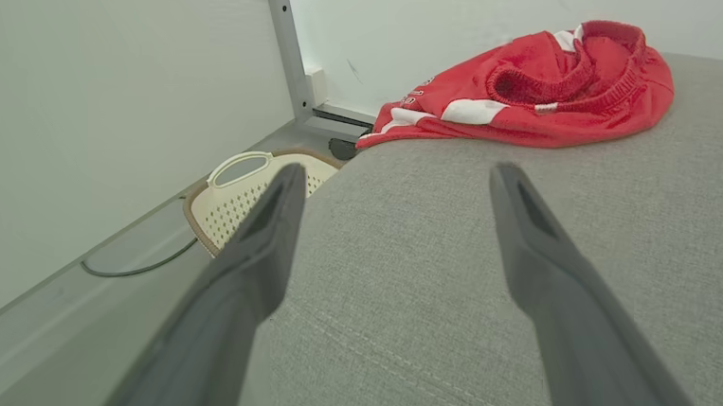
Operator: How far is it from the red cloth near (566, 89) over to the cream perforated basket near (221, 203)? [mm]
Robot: 571 millimetres.
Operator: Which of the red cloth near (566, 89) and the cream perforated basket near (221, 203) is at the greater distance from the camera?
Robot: The cream perforated basket.
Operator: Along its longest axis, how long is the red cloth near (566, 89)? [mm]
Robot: 282 millimetres.
